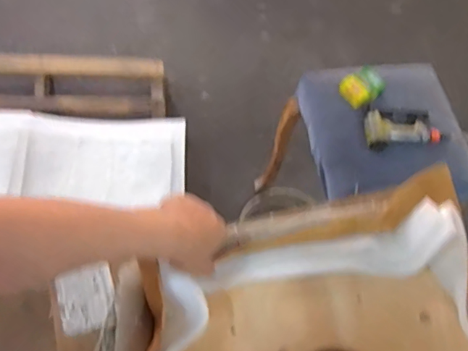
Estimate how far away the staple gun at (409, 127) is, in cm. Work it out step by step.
Endpoints: (367, 145), (444, 134)
Physical size ≈ 21.4 cm
Size in pixels = √((444 − 367)² + (145 − 134)²) = 78 px
Focal length ≈ 480 px
Depth = focal length × physical size / size in pixels = 480 × 21.4 / 78 = 131.7 cm
